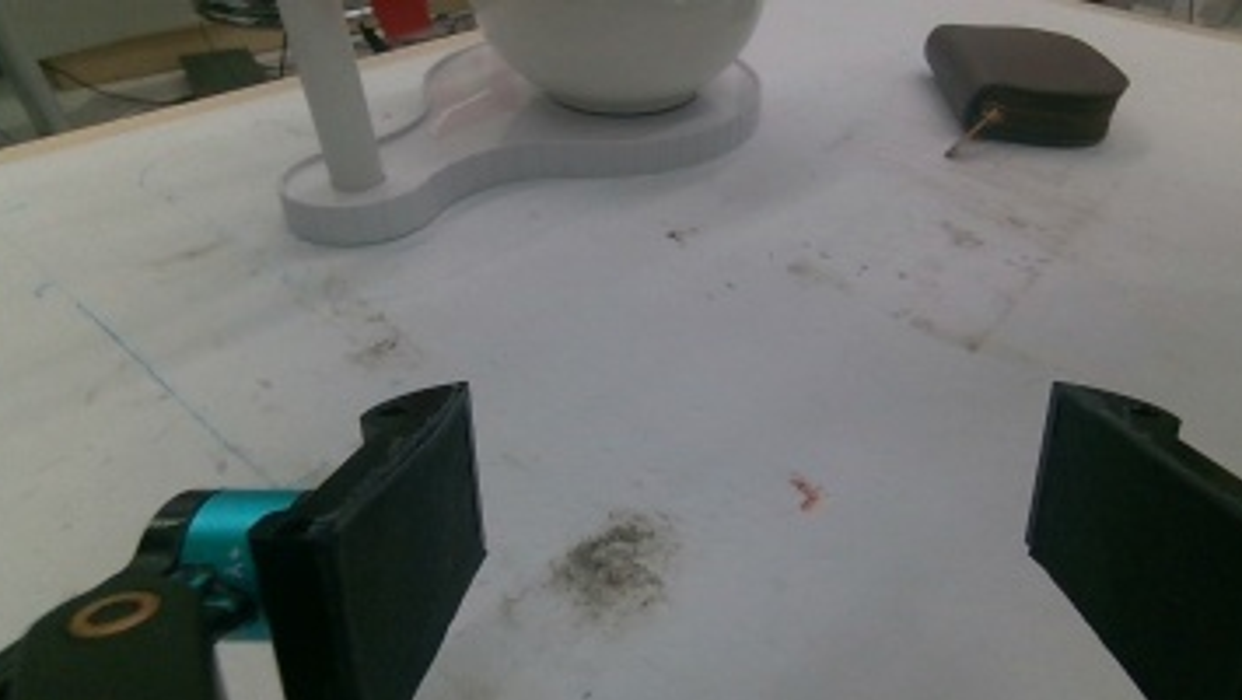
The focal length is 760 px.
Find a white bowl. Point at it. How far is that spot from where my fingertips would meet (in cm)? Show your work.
Where the fingertips would meet: at (754, 470), depth ≈ 11.4 cm
White bowl: at (621, 57), depth ≈ 31.4 cm
Ahead = object depth - fingertip depth = 31.4 - 11.4 = 20.0 cm
Right of the fingertips ≈ -3.8 cm
Down from the fingertips ≈ -15.8 cm
Distance = √(ahead² + right² + down²) = √(20.0² + (-3.8)² + (-15.8)²) = 25.8 cm
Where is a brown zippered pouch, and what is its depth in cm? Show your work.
Pixel: (1030, 85)
Opposite edges: (936, 75), (1117, 95)
Apparent size = √((1117 - 936)² + (95 - 75)²) = 182 px
True size ≈ 9.1 cm
Depth = focal length · true size / apparent size = 760 · 9.1 / 182 = 38.0 cm
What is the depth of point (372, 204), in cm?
28.0
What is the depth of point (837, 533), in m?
0.191
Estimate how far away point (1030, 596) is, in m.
0.180
